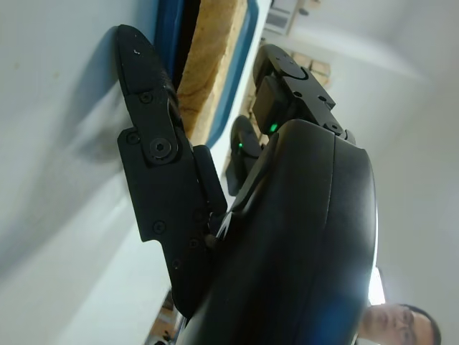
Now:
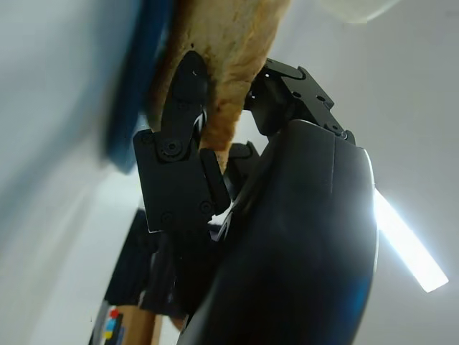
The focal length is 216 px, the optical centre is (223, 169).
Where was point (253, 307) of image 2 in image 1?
on the gripper
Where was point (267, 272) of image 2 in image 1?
on the gripper
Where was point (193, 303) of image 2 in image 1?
on the gripper
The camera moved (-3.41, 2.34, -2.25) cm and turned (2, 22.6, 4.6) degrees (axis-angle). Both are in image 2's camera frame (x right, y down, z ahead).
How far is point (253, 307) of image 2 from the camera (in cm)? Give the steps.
Same point in image 1: it moves with the camera, so can't triangulate
Depth by eye ≈ 5.2 cm
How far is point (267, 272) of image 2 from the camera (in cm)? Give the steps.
Same point in image 1: it moves with the camera, so can't triangulate
Depth by eye ≈ 5.3 cm
